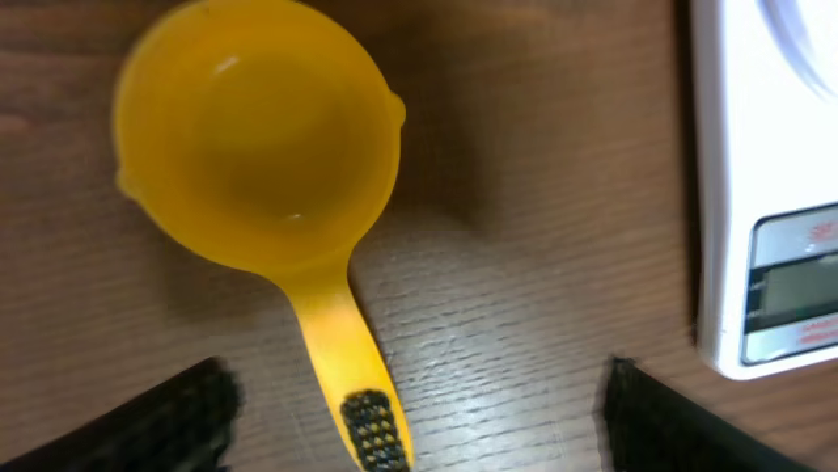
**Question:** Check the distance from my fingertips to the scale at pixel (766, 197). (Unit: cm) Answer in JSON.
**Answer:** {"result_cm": 12.5}

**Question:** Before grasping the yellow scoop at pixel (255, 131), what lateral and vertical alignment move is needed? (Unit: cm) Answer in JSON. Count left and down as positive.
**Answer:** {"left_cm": 4.7, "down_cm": -4.5}

